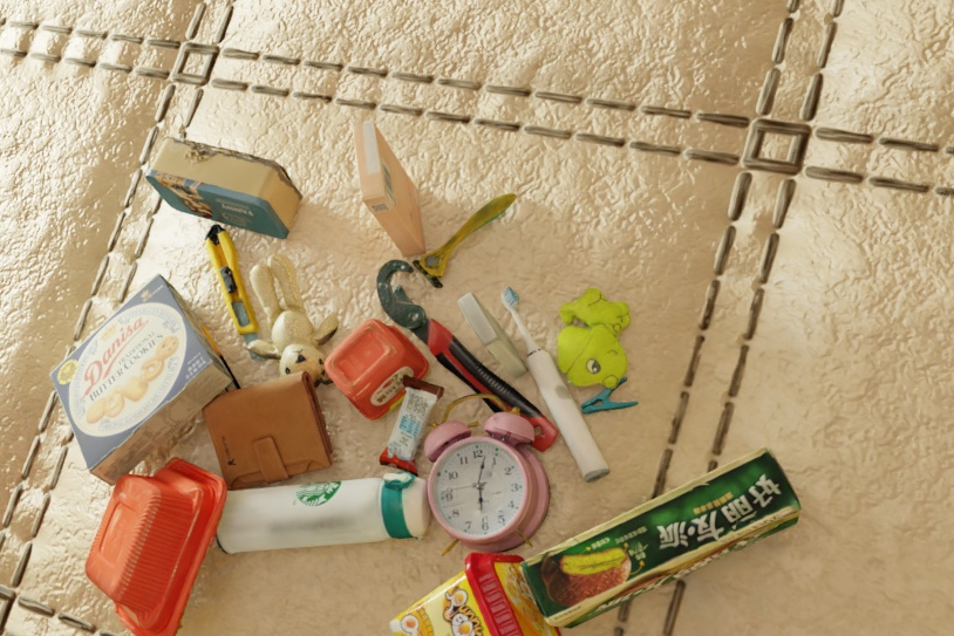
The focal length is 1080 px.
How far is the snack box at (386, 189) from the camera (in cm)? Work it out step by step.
Opposite edges: (354, 137), (426, 252)
True size ≈ 14.1 cm
Size in the image = √((426 − 354)² + (252 − 137)²) = 136 px
Distance = focal length × true size ÷ size in the image = 1080 × 14.1 ÷ 136 = 112.0 cm
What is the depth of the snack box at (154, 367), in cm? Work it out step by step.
Opposite edges: (73, 436), (202, 326)
True size ≈ 19.0 cm
Size in the image = √((202 − 73)² + (436 − 326)²) = 170 px
Distance = focal length × true size ÷ size in the image = 1080 × 19.0 ÷ 170 = 120.7 cm
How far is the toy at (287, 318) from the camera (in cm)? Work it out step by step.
Opposite edges: (282, 254), (282, 376)
True size ≈ 13.4 cm
Size in the image = 376 − 254 = 122 px
Distance = focal length × true size ÷ size in the image = 1080 × 13.4 ÷ 122 = 118.6 cm
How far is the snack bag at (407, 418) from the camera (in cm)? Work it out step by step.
Opposite edges: (425, 381), (397, 468)
True size ≈ 9.5 cm
Size in the image = √((425 − 397)² + (468 − 381)²) = 91 px
Distance = focal length × true size ÷ size in the image = 1080 × 9.5 ÷ 91 = 112.7 cm
